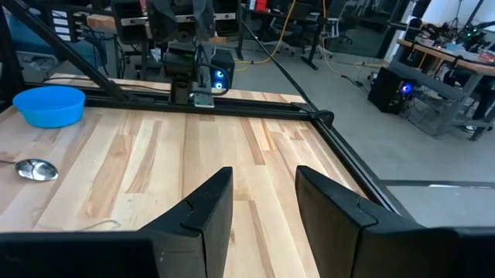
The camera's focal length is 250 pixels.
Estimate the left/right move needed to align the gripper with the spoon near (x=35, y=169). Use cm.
35 cm to the left.
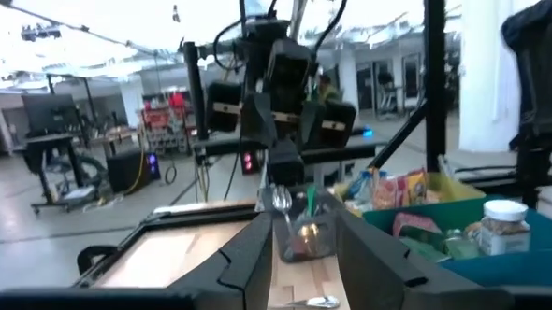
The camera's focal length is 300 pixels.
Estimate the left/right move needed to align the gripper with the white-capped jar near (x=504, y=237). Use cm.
28 cm to the right.
